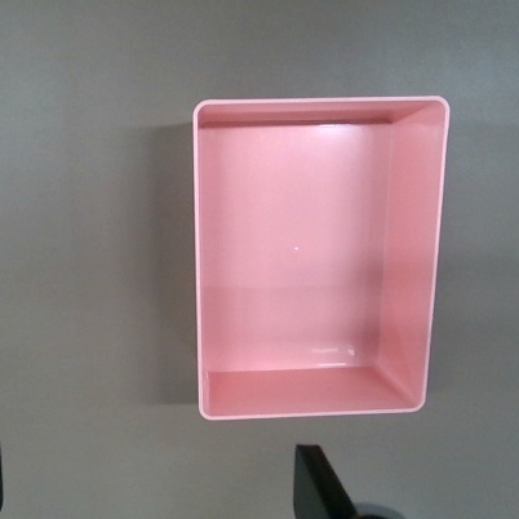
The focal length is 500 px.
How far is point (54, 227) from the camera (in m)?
0.577
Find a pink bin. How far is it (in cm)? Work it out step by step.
Location: (318, 198)
Opposite edges: (197, 260), (437, 255)
Apparent size = √((437 − 197)² + (260 − 255)²) = 240 px
True size ≈ 25.6 cm
Distance from the camera = focal length × true size ÷ apparent size = 500 × 25.6 ÷ 240 = 53.3 cm
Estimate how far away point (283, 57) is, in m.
0.545
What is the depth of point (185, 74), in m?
0.546
